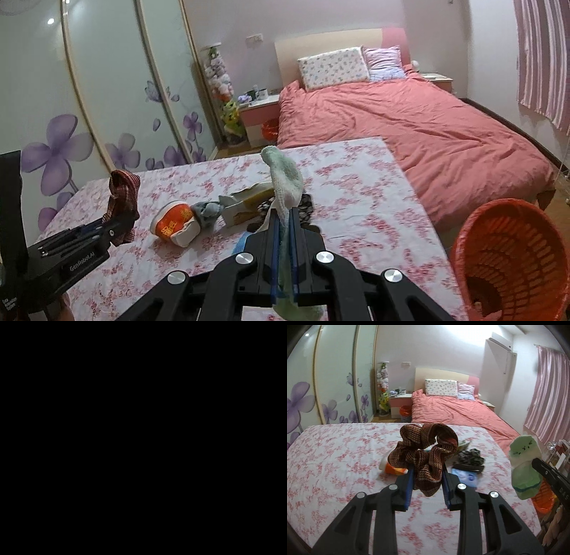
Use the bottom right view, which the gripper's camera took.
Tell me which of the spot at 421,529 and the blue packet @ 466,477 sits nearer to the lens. spot at 421,529
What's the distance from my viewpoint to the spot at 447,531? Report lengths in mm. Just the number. 166
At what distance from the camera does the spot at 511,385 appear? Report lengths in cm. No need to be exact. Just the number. 210
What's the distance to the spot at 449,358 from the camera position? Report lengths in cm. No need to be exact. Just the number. 179
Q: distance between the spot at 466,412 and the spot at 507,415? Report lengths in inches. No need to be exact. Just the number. 78
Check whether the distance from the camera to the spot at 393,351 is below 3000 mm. yes
